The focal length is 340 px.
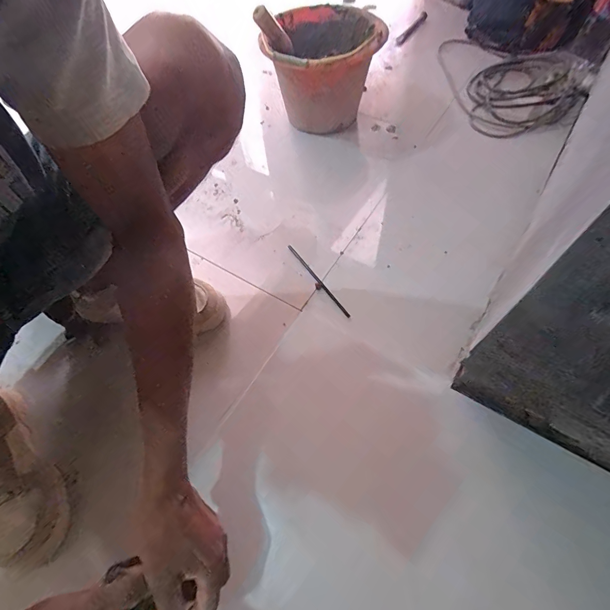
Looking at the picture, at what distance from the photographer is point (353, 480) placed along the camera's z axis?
666mm

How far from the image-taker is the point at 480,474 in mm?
582

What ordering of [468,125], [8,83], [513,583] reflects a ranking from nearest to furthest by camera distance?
[8,83] < [513,583] < [468,125]

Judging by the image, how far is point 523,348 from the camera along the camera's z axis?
1.267 feet

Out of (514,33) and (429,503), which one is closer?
(429,503)

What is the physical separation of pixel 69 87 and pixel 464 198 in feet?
3.420

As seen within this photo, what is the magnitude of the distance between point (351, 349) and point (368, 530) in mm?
347

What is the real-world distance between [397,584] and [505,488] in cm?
25.9

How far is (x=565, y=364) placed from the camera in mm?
364

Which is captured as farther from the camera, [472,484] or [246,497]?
[246,497]

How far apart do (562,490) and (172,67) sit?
761mm

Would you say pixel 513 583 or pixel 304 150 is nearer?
pixel 513 583

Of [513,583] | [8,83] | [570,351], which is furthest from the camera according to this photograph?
[513,583]

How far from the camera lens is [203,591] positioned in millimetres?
314

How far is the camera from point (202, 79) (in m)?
0.361

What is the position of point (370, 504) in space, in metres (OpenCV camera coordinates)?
(0.125, 0.382, 0.653)

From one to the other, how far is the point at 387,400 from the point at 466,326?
0.203 m

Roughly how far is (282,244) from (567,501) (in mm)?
641

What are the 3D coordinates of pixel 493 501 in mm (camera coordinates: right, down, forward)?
(316, 331, 574)

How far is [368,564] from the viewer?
2.061 ft

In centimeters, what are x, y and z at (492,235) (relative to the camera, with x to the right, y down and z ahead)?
(56.1, -20.9, 102.3)

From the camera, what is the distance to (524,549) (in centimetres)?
54.6

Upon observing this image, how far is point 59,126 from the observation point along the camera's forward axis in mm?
216
